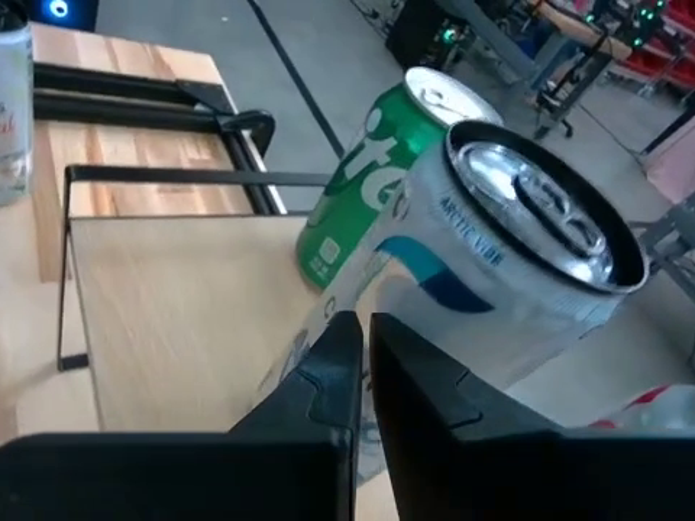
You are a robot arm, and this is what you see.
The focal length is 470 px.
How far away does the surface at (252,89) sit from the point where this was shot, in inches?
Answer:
89.4 in
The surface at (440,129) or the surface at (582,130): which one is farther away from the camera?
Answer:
the surface at (582,130)
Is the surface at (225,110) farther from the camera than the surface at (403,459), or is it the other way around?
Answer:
the surface at (225,110)
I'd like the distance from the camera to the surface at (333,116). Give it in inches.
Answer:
95.9 in
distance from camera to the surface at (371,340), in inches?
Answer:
3.8 in
